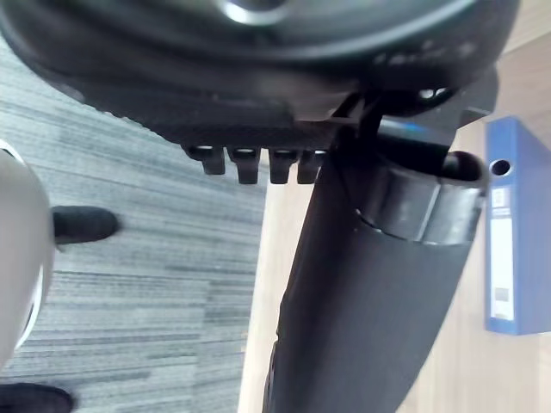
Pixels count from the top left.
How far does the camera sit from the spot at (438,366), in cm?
Approximately 28.7 centimeters.
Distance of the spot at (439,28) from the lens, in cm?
Approximately 3.7 centimeters.
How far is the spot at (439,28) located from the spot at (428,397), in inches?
Approximately 14.1 inches.
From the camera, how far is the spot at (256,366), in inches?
Approximately 24.4 inches.
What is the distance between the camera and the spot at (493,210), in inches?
Approximately 14.6 inches.
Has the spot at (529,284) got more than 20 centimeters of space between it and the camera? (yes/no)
Yes.
